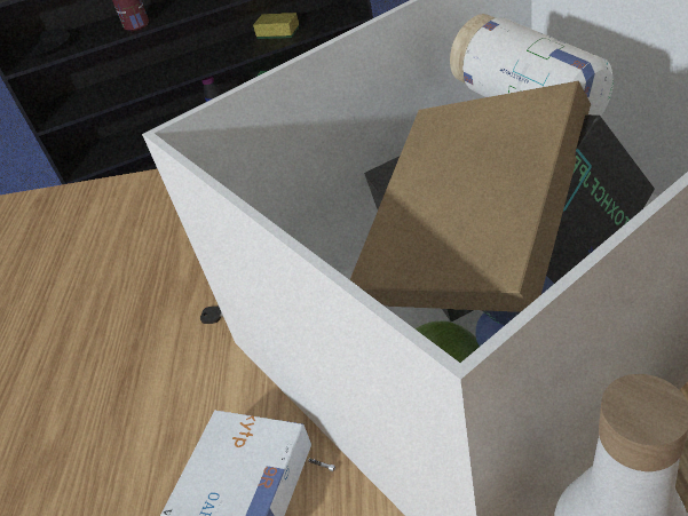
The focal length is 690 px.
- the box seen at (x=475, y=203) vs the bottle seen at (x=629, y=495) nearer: The bottle
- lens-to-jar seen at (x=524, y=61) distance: 50.5 centimeters
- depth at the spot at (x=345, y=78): 55.0 centimeters
